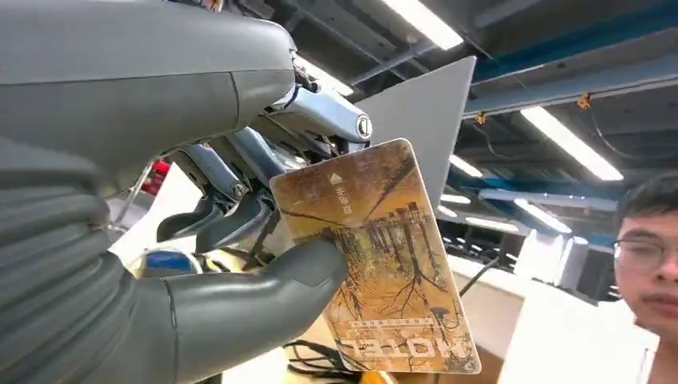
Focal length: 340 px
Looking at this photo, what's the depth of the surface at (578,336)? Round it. 33 cm.
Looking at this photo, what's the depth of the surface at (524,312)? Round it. 31 cm.
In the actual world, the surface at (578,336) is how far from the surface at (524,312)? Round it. 7 cm.
